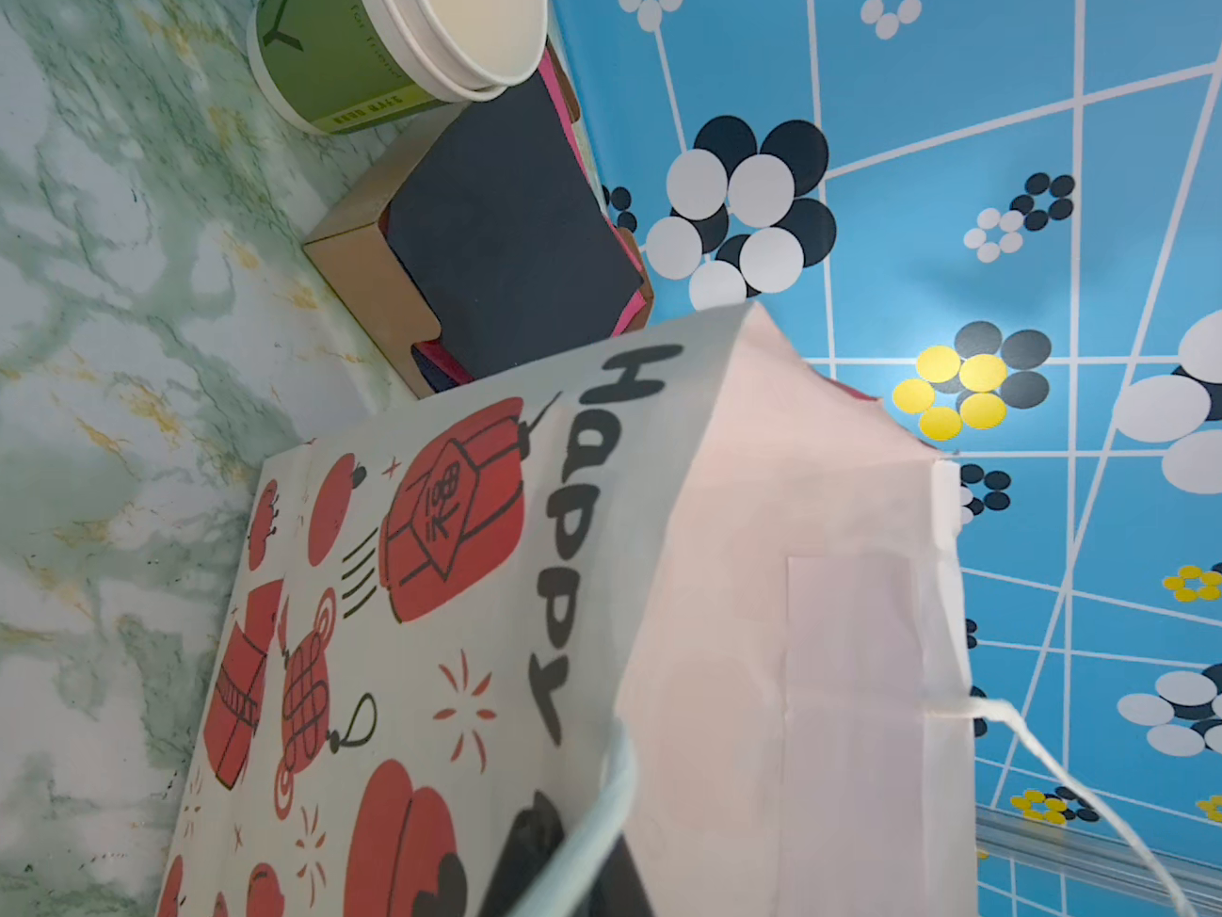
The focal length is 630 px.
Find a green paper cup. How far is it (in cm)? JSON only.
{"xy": [381, 36], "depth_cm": 25.2}
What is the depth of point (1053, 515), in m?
0.561
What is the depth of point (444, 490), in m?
0.156
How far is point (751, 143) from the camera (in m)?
0.517
